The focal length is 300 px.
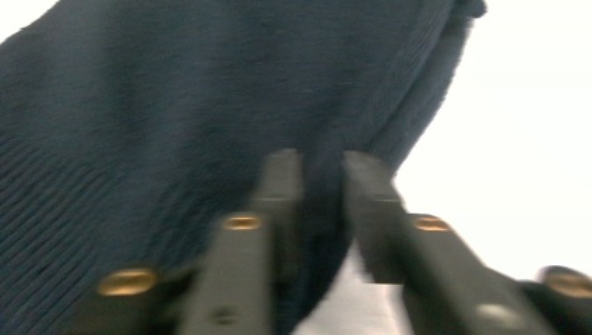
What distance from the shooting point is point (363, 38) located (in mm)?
144

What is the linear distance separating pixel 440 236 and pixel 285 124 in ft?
0.24

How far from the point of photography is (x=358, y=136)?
0.368 ft

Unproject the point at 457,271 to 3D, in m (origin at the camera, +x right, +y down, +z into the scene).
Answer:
(0.030, 0.020, 0.056)

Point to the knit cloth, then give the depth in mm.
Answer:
(208, 105), 122 mm

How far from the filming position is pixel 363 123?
0.12 metres

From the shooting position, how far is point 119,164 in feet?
0.37

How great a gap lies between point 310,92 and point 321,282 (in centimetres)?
7.5

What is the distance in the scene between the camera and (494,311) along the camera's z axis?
0.05 m

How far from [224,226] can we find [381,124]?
7.6 cm

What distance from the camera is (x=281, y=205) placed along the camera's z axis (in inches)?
2.99

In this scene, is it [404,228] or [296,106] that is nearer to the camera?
[404,228]

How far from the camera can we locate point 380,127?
0.382ft

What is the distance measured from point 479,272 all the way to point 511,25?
198 millimetres

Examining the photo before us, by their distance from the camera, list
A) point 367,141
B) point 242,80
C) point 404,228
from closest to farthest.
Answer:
point 404,228 < point 367,141 < point 242,80

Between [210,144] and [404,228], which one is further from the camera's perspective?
[210,144]

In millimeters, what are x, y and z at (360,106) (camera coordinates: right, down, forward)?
(26, -24, 121)

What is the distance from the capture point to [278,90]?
0.427 ft
